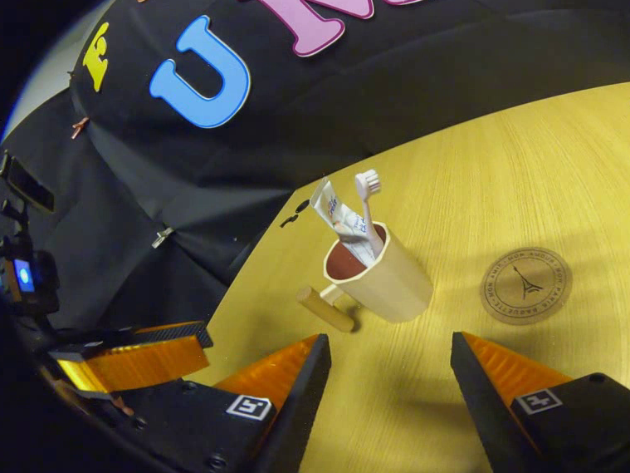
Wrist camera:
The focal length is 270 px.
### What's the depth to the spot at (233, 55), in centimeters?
approx. 46.4 centimeters

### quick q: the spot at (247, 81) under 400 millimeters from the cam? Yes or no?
no

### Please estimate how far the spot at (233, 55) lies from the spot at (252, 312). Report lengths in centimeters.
approx. 65.6 centimeters

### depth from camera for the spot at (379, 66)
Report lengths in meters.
approx. 0.423 meters

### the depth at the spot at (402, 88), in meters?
approx. 0.455 meters

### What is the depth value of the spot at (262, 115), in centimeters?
approx. 60.7 centimeters

